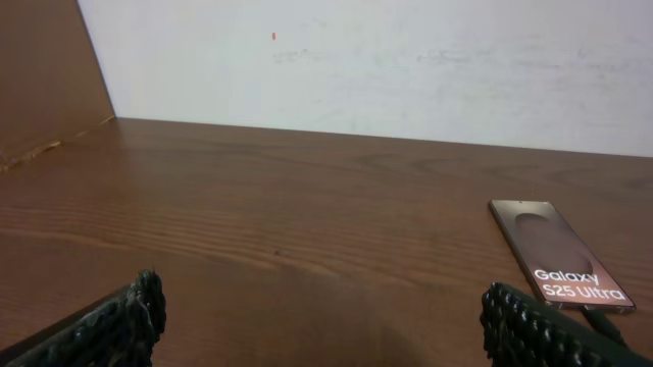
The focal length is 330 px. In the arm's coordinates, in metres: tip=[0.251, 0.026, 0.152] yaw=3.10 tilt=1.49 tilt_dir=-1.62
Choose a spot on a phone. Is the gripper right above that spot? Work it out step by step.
Phone: pixel (556, 250)
Going straight down, the gripper lands: below the image
Offset right in the image ≈ 0.242 m
Offset up in the image ≈ 0.195 m
Image right, in the arm's axes = (cos(yaw), sin(yaw)) = (cos(3.10), sin(3.10)) = (-0.999, 0.042)
Image up, in the arm's axes = (-sin(yaw), cos(yaw)) = (-0.042, -0.999)
Move = offset right × image right + offset up × image up = 0.242 × (-0.999, 0.042) + 0.195 × (-0.042, -0.999) = (-0.250, -0.185) m
Goal = tip + move = (0.251, 0.026) + (-0.250, -0.185) = (0.001, -0.159) m
Length of the move = √((-0.250)² + (-0.185)²) = 0.311 m
Lined up (within 0.02 m)? 0.311 ≥ 0.02, so no
